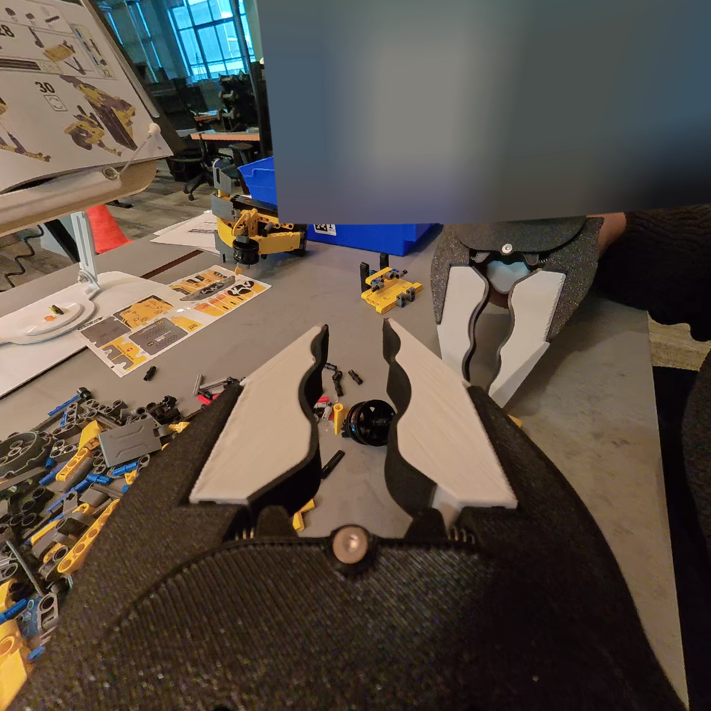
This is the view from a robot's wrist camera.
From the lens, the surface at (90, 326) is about 14 inches away.
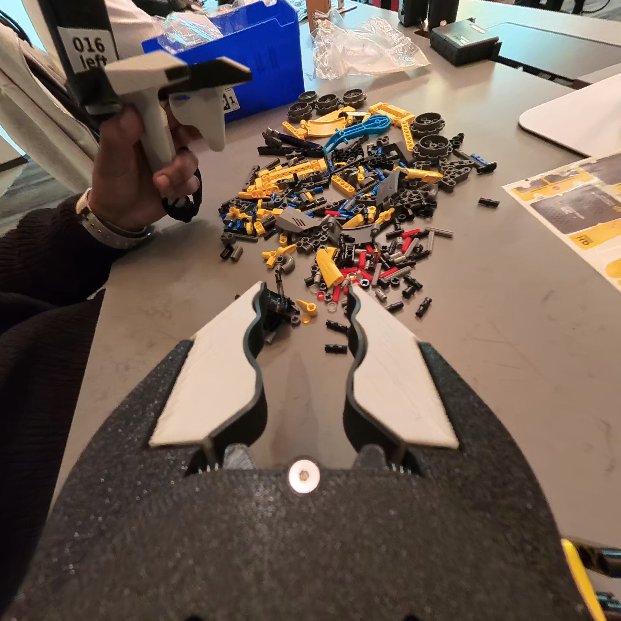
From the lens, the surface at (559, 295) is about 7 inches away.
